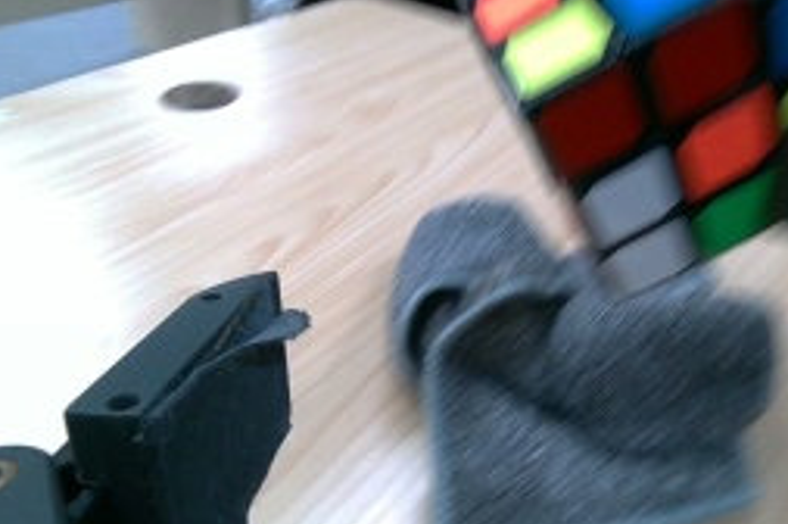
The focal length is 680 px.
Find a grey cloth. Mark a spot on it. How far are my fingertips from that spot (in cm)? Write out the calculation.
Where the fingertips would meet: pixel (540, 338), depth ≈ 11.2 cm
Grey cloth: pixel (583, 394), depth ≈ 21.8 cm
Forward = object depth - fingertip depth = 21.8 - 11.2 = 10.6 cm
Right of the fingertips ≈ 2.4 cm
Down from the fingertips ≈ 2.5 cm
Straight-line distance = sqrt(forward^2 + right^2 + down^2) = sqrt(10.6^2 + 2.4^2 + 2.5^2) = 11.2 cm
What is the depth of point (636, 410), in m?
0.220
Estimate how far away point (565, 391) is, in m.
0.218
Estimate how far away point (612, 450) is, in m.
0.219
